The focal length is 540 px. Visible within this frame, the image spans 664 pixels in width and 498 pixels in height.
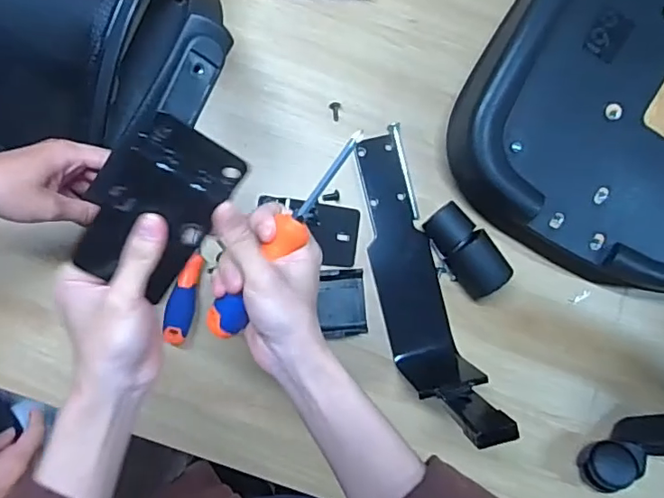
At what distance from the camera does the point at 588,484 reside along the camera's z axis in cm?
66.1

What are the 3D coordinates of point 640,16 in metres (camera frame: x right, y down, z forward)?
(0.353, -0.267, 0.635)

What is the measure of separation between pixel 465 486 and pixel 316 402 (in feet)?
0.397

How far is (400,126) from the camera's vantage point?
67.2 cm

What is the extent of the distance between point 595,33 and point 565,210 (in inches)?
7.94

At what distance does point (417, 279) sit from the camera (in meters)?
0.663

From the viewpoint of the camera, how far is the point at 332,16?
2.240 feet

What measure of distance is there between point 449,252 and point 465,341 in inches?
4.41

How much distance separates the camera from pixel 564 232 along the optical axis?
63.0 cm

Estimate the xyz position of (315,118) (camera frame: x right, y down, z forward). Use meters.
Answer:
(-0.021, -0.163, 0.670)

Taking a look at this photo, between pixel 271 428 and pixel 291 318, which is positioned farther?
pixel 271 428

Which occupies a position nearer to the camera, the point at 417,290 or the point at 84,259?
the point at 84,259

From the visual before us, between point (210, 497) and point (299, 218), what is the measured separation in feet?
1.167

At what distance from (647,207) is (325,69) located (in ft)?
1.353

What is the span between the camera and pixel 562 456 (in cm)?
68.1

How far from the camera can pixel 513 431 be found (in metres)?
0.471

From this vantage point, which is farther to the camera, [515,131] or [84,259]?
[515,131]

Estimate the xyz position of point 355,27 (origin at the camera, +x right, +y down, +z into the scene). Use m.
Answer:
(0.029, -0.282, 0.684)

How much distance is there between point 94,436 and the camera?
1.135ft

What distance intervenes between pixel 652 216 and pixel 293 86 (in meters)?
0.449

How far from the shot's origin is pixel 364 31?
685mm
